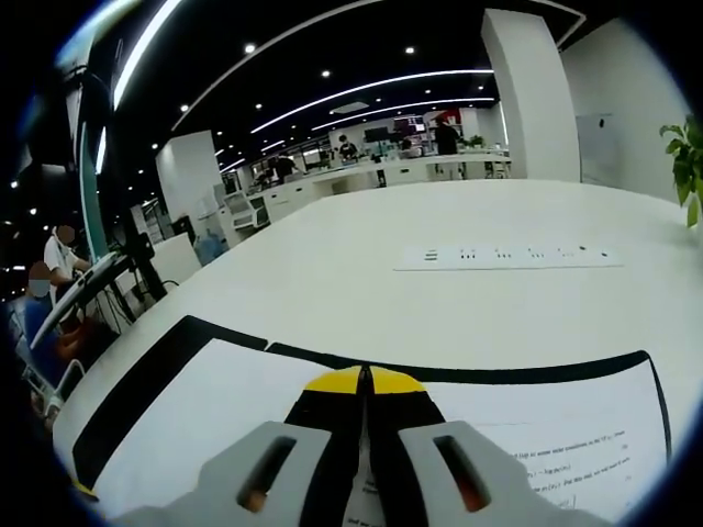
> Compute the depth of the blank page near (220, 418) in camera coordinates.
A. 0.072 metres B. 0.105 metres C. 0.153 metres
B
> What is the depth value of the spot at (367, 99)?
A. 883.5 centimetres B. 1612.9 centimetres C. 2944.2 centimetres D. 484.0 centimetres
D
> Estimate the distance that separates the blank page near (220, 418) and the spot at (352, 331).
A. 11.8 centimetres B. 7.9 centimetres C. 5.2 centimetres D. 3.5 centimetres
A
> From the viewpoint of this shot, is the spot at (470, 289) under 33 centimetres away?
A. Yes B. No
A
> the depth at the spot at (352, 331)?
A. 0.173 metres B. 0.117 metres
A
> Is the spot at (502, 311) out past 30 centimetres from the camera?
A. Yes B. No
B
